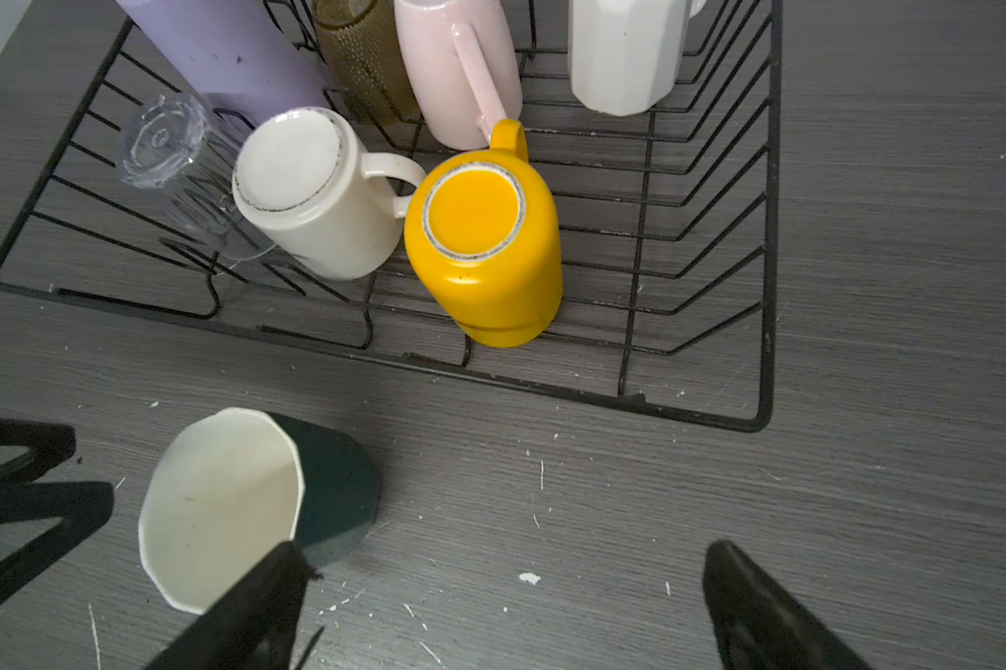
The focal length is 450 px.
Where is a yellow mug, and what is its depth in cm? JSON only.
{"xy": [484, 246], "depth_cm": 21.3}
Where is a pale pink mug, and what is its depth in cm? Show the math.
Pixel: (453, 27)
Opposite edges: (404, 60), (509, 31)
Apparent span = sqrt((509 - 404)**2 + (60 - 31)**2) = 109 px
Actual span ~ 7.1 cm
Distance from the camera = focal length * actual span / apparent span = 450 * 7.1 / 109 = 29.3 cm
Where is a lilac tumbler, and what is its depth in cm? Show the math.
Pixel: (240, 63)
Opposite edges: (182, 75), (257, 2)
Apparent span = sqrt((257 - 182)**2 + (75 - 2)**2) = 105 px
Actual span ~ 7.0 cm
Distance from the camera = focal length * actual span / apparent span = 450 * 7.0 / 105 = 30.0 cm
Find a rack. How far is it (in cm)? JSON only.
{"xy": [657, 343], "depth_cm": 30.8}
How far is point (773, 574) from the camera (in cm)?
25.7
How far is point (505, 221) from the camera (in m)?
0.215
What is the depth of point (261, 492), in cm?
26.5
